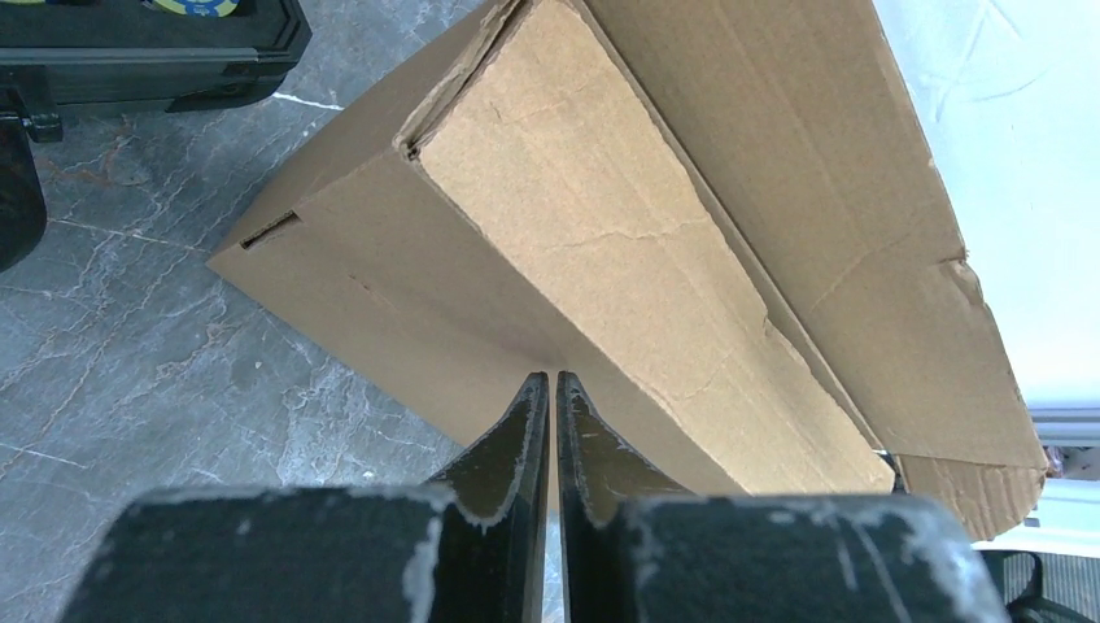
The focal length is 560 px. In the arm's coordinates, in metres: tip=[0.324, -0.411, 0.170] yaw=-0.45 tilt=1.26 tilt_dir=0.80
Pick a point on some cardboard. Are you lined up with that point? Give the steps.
Cardboard: pixel (555, 210)
Spot straight below the gripper: (551, 383)
Gap right in the image ≈ -0.022 m
Gap up in the image ≈ 0.034 m
Image right, in the arm's axes = (cos(yaw), sin(yaw)) = (cos(-0.45), sin(-0.45)) = (0.900, -0.435)
Image up, in the arm's axes = (-sin(yaw), cos(yaw)) = (0.435, 0.900)
Move = gap right × image right + gap up × image up = -0.022 × (0.900, -0.435) + 0.034 × (0.435, 0.900) = (-0.005, 0.040) m
Goal = tip + move = (0.324, -0.411) + (-0.005, 0.040) = (0.319, -0.371) m
Distance to move = √((-0.005)² + 0.040²) = 0.040 m
Lined up (within 0.02 m)? 0.040 ≥ 0.02, so no
